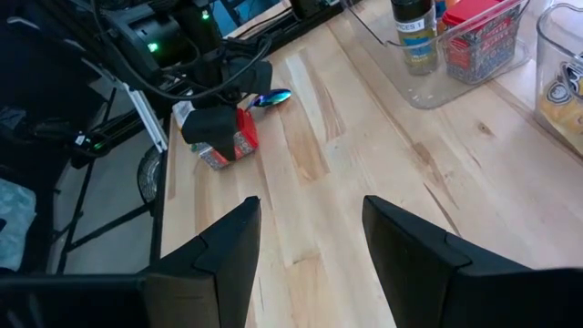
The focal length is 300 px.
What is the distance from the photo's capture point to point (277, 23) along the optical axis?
2.012 ft

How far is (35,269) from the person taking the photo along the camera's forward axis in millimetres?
1851

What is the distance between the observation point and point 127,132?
67.4 centimetres

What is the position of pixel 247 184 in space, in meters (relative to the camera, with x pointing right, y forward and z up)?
(-0.061, 0.428, -0.032)

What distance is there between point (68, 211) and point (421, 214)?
2731 millimetres

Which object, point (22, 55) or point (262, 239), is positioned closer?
point (262, 239)

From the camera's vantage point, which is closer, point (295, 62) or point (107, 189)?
point (295, 62)

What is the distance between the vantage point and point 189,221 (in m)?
0.439

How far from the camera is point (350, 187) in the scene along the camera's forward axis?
0.352 meters

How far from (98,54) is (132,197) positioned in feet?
5.592

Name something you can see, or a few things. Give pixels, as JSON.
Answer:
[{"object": "table", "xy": [264, 196]}, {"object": "tin", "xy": [239, 137]}]

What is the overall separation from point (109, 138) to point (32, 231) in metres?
1.947

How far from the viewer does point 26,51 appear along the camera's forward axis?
2.546m

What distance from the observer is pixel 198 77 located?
14.26 inches

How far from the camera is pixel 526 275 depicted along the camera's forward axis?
0.151 feet

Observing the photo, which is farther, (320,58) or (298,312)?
(320,58)

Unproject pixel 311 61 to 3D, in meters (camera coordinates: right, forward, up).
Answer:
(0.039, 0.523, 0.177)

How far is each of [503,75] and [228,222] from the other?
388mm
